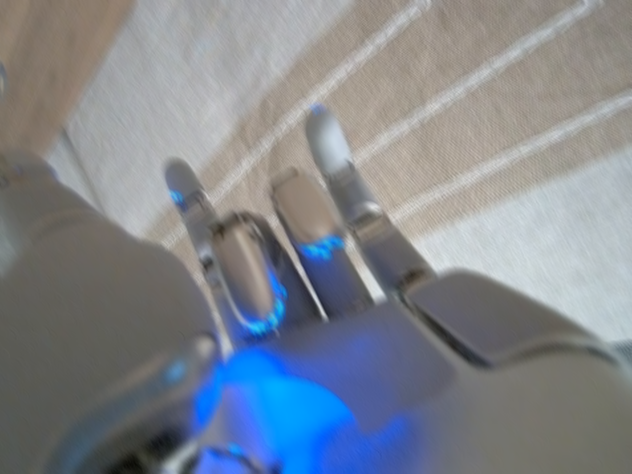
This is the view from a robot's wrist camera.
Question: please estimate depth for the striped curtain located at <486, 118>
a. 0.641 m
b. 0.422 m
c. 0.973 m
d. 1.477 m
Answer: b

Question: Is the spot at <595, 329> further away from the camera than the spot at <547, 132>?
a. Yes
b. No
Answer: a

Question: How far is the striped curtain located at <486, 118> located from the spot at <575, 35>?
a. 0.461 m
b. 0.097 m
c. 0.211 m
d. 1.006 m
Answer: b

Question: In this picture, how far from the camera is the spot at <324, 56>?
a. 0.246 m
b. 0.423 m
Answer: b

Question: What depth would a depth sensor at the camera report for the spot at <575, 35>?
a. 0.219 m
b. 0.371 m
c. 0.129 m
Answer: b

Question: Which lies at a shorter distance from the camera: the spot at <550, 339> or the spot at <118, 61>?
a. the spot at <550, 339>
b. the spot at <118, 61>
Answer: a

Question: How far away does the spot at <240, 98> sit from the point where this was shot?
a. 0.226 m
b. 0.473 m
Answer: b

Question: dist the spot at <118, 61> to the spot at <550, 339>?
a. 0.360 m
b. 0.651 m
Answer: b

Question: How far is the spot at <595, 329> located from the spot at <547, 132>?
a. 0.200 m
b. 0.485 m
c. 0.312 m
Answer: c

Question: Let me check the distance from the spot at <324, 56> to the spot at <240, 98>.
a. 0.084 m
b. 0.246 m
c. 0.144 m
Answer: c

